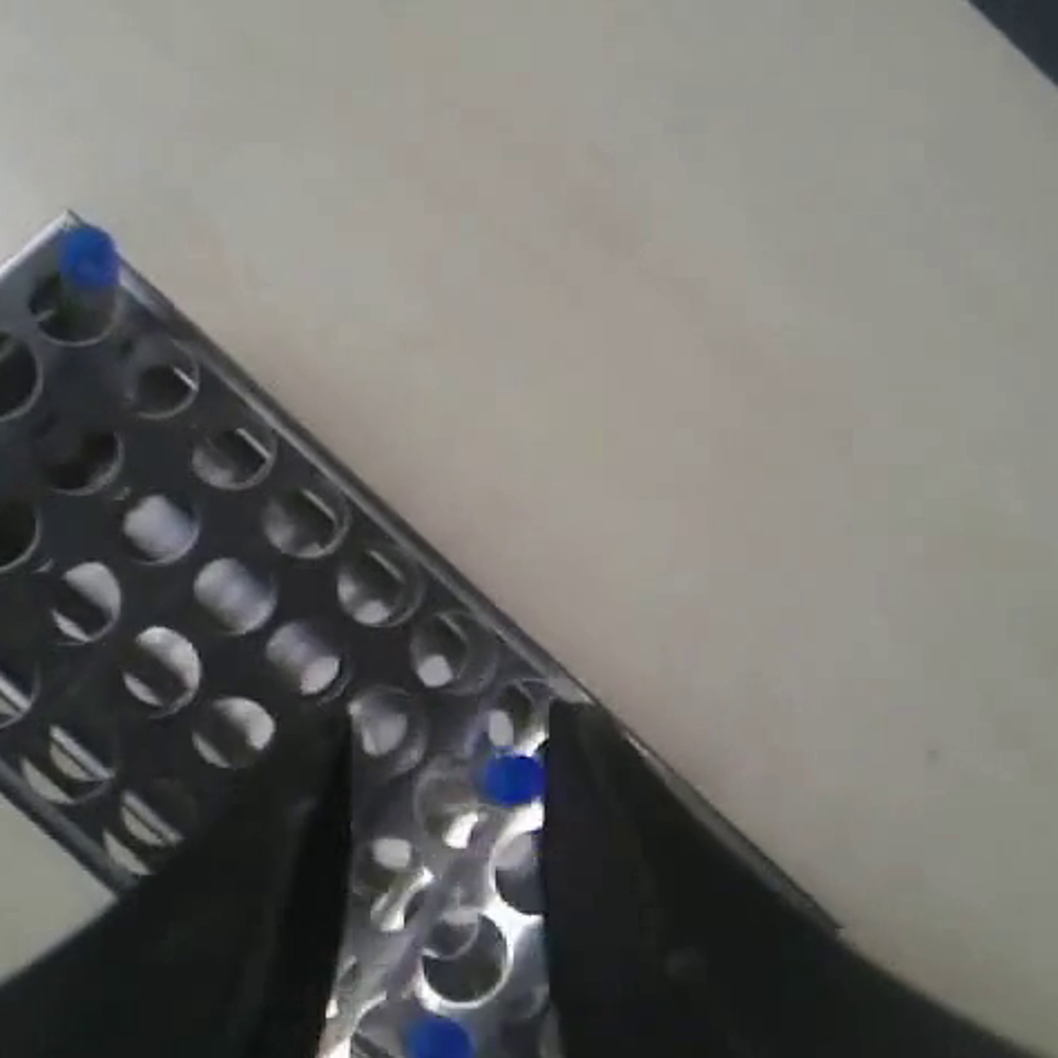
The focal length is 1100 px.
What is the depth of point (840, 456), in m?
0.390
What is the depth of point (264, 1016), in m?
0.066
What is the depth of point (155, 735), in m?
0.264
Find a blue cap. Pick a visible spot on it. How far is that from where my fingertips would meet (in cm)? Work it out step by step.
Where the fingertips would meet: at (451, 780), depth: about 12.0 cm
Blue cap: at (447, 1039), depth: about 23.5 cm
Ahead = object depth - fingertip depth = 23.5 - 12.0 = 11.5 cm
Right of the fingertips: about -0.1 cm
Down from the fingertips: about 8.5 cm
Total distance = sqrt(ahead^2 + right^2 + down^2) = sqrt(11.5^2 + (-0.1)^2 + 8.5^2) = 14.3 cm
